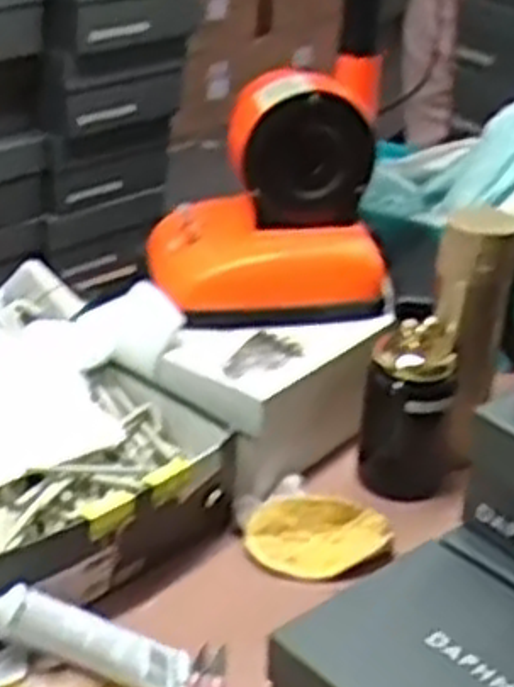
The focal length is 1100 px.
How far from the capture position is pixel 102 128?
1.231 metres

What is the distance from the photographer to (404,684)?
0.662 metres

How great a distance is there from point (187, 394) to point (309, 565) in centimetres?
17.9

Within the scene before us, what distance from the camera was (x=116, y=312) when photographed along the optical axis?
983 millimetres

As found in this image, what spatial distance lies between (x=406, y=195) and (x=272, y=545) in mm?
512

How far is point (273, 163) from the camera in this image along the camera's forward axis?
1.002 meters

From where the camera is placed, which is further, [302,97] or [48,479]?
[302,97]

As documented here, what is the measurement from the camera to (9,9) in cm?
111.7

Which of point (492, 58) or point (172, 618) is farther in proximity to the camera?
point (492, 58)

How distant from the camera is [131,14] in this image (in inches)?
47.54

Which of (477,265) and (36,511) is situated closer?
(36,511)

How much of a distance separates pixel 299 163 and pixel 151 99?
32.3 centimetres

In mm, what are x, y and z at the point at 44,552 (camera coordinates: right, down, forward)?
(-150, 147, 764)

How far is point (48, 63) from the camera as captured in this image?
1.179 meters

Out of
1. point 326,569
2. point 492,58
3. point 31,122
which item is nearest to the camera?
point 326,569

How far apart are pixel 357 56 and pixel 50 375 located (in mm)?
394

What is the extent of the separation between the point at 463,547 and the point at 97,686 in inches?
10.65

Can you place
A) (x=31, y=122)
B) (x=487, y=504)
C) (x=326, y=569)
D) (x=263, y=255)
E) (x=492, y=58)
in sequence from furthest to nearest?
1. (x=492, y=58)
2. (x=31, y=122)
3. (x=263, y=255)
4. (x=326, y=569)
5. (x=487, y=504)

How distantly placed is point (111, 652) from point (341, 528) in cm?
24.5

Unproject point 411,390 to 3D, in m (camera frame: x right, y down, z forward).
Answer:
(0.127, 0.040, 0.926)

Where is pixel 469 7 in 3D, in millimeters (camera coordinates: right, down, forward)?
(282, -450, 1523)

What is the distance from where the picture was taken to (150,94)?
4.115 ft

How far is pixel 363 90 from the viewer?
3.172ft
